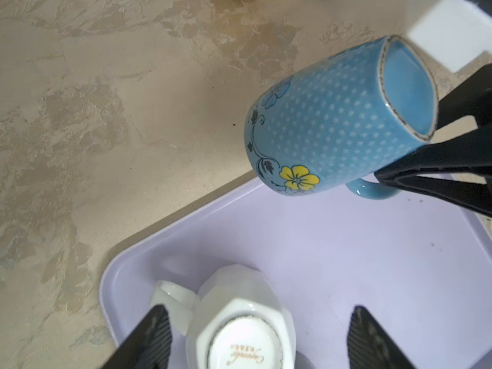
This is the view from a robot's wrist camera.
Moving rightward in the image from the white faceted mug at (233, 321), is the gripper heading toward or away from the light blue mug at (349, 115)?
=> Toward
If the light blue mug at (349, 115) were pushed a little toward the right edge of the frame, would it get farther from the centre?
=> Yes
